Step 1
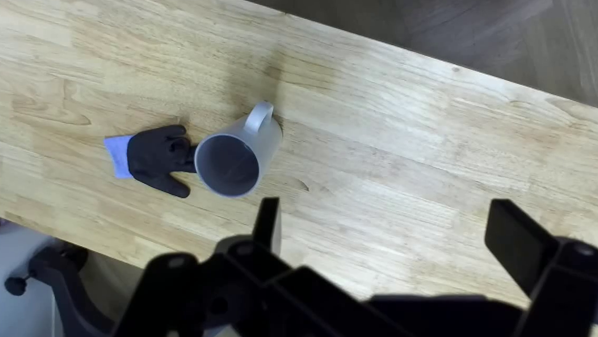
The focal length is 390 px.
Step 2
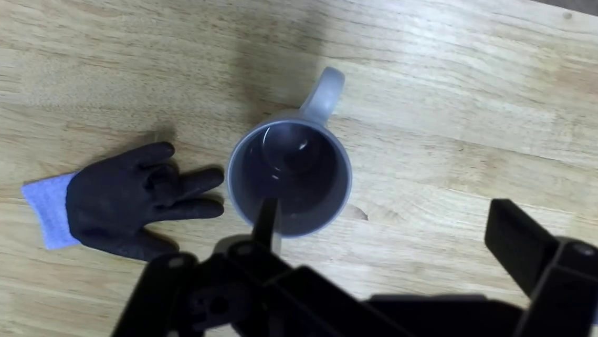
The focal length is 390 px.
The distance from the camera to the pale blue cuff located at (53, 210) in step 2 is 395mm.
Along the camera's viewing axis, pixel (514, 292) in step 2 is 429mm out.
